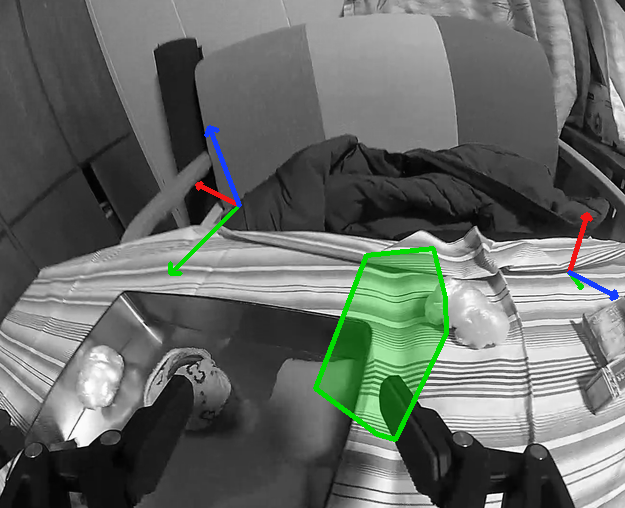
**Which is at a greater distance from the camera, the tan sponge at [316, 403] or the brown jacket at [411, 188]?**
brown jacket

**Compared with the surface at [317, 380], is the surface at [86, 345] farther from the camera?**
Yes

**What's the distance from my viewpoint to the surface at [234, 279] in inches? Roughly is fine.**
13

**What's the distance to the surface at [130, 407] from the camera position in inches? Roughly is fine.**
8

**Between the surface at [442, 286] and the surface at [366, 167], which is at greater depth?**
surface at [366, 167]

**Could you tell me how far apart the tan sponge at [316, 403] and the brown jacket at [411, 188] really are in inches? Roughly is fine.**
14

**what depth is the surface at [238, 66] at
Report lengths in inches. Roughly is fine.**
29

